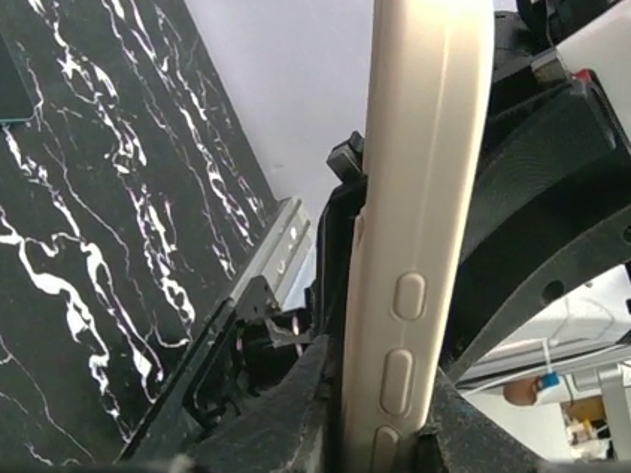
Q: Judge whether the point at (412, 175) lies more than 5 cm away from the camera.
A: yes
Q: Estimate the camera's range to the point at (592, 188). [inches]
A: 8
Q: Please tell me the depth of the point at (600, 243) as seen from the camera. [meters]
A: 0.20
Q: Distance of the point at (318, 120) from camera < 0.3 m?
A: no
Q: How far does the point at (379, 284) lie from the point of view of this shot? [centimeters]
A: 8
